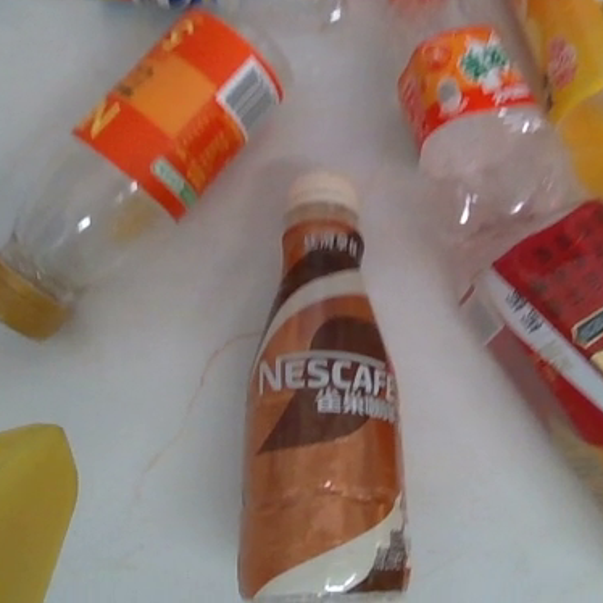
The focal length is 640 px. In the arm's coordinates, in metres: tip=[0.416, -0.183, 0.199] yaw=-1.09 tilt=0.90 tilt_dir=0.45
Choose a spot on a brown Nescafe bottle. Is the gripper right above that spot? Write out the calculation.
Brown Nescafe bottle: pixel (323, 494)
Going straight down, the gripper lands at: (350, 492)
Error right in the picture ≈ -0.009 m
Error up in the picture ≈ 0.000 m
Picture right, in the arm's axes = (cos(yaw), sin(yaw)) = (cos(-1.09), sin(-1.09)) = (0.462, -0.887)
Picture up, in the arm's axes = (-sin(yaw), cos(yaw)) = (0.887, 0.462)
Move = error right × picture right + error up × picture up = -0.009 × (0.462, -0.887) + 0.000 × (0.887, 0.462) = (-0.004, 0.008) m
Goal = tip + move = (0.416, -0.183) + (-0.004, 0.008) = (0.412, -0.175) m
Length of the move = √((-0.004)² + 0.008²) = 0.009 m
Lined up (within 0.02 m)? 0.009 < 0.02, so yes
